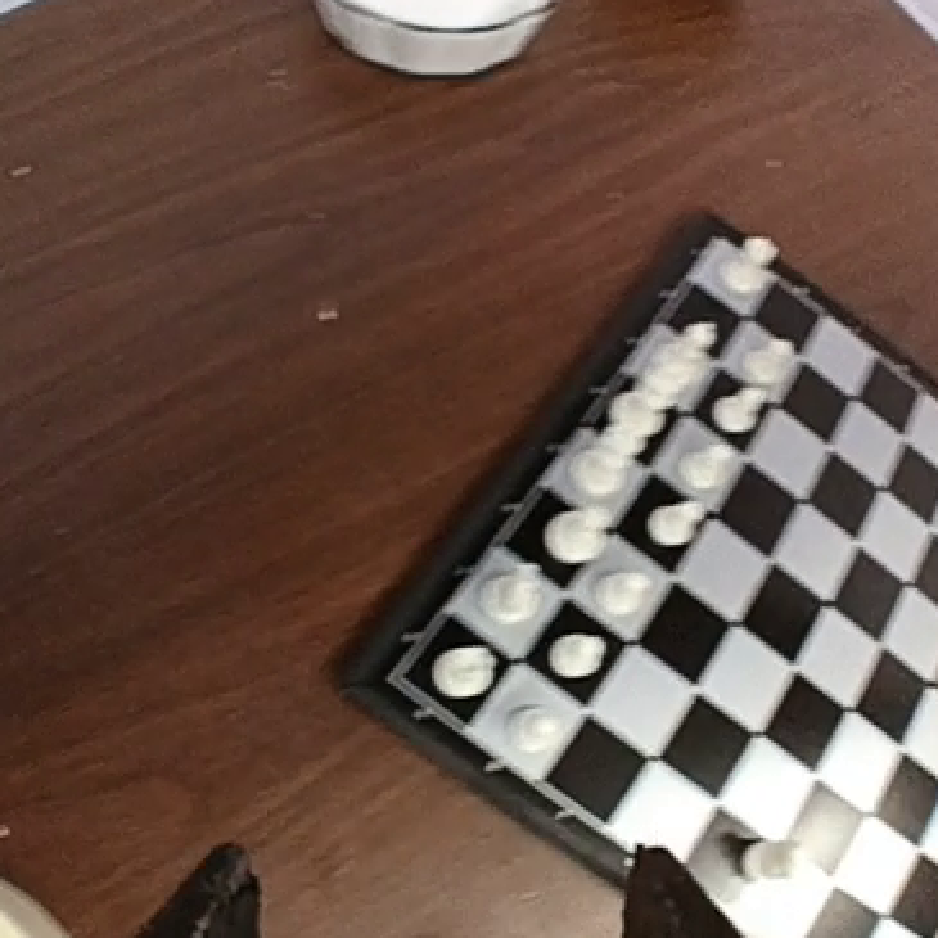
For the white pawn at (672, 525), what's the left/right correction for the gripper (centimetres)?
About 9 centimeters to the right, I think.
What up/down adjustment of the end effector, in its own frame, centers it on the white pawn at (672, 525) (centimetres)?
The up/down move of the end effector in its own frame that lines it up with the white pawn at (672, 525) is 8 centimeters down.
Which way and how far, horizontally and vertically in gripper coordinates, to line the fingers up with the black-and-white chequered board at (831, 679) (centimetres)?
You'd move 16 centimeters to the right and 13 centimeters down.
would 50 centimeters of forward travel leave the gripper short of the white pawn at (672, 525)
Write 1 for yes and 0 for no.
0
